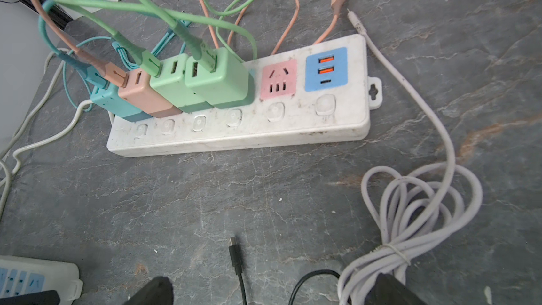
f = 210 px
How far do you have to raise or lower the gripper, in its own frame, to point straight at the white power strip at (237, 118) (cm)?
Up: 3.4 centimetres.
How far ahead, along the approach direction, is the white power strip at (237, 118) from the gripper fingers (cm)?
13.0 centimetres.
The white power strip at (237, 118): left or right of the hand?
Left.
